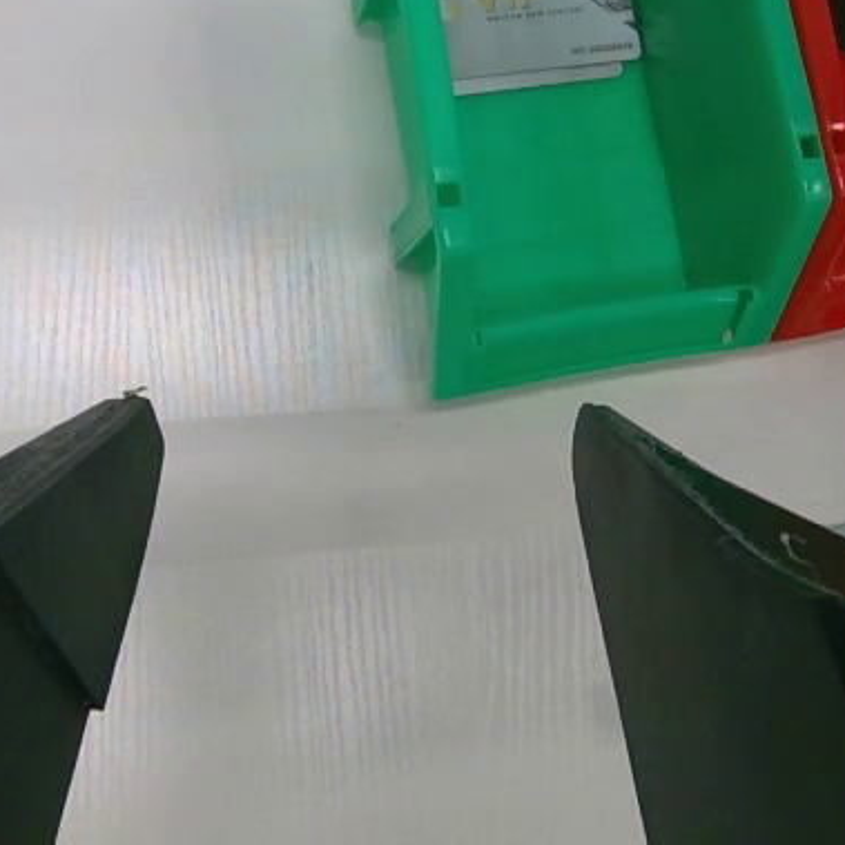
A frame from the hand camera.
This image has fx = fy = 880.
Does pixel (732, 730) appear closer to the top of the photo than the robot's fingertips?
No.
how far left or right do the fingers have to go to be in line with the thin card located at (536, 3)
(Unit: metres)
Right by 0.057 m.
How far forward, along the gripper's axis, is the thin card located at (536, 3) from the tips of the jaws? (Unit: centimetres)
Roughly 21.7 cm.
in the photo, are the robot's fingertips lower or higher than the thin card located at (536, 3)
Lower.
